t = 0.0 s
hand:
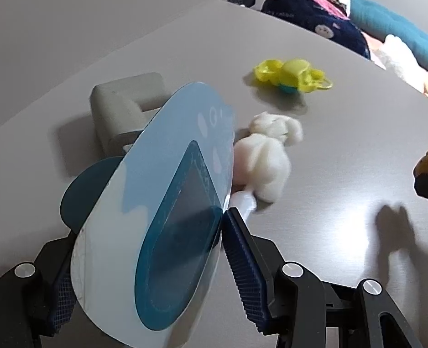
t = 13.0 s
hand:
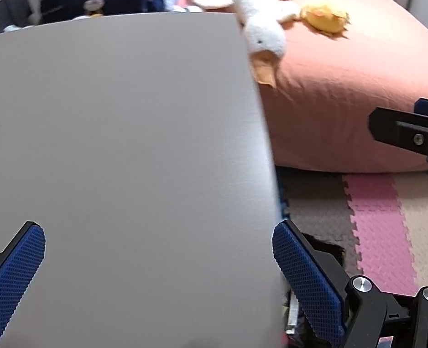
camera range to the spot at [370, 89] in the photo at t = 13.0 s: 32.7 inches
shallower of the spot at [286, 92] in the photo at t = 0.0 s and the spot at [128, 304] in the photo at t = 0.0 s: the spot at [128, 304] in the photo at t = 0.0 s
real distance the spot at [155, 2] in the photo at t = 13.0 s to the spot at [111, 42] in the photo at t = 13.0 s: 11.7 inches
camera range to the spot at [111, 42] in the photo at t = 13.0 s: 12.3 inches
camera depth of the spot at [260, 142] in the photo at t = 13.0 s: 8.9 inches
